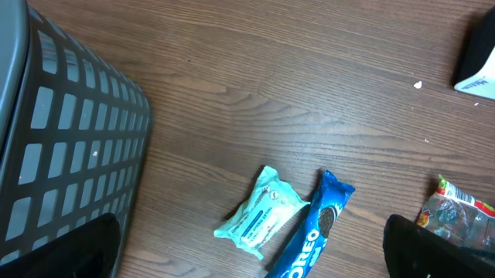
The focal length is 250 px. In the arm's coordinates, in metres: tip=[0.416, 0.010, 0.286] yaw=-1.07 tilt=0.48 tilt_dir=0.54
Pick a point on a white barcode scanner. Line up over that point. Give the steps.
White barcode scanner: pixel (475, 81)
Where the gripper would land: (252, 165)
Offset right in the picture: about 0.295 m
Offset up in the picture: about 0.120 m
Picture right, in the arm's axes = (cos(yaw), sin(yaw)) = (cos(-1.07), sin(-1.07)) = (0.480, -0.877)
Picture up, in the arm's axes = (-sin(yaw), cos(yaw)) = (0.877, 0.480)
Move = offset right * picture right + offset up * picture up = 0.295 * (0.480, -0.877) + 0.120 * (0.877, 0.480) = (0.247, -0.201) m
Goal = tip + move = (0.416, 0.010) + (0.247, -0.201) = (0.663, -0.191) m
Length of the move = sqrt(0.247^2 + (-0.201)^2) = 0.318 m
Lined up before the move (within 0.02 m)? 0.318 >= 0.02, so no
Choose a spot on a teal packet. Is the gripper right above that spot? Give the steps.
Teal packet: pixel (274, 203)
Where the gripper would land: (252, 165)
Offset right in the picture: about 0.032 m
Offset up in the picture: about -0.050 m
Picture right, in the arm's axes = (cos(yaw), sin(yaw)) = (cos(-1.07), sin(-1.07)) = (0.480, -0.877)
Picture up, in the arm's axes = (-sin(yaw), cos(yaw)) = (0.877, 0.480)
Move = offset right * picture right + offset up * picture up = 0.032 * (0.480, -0.877) + (-0.050) * (0.877, 0.480) = (-0.028, -0.052) m
Goal = tip + move = (0.416, 0.010) + (-0.028, -0.052) = (0.388, -0.042) m
Length of the move = sqrt((-0.028)^2 + (-0.052)^2) = 0.059 m
Lined up (within 0.02 m)? 0.059 >= 0.02, so no
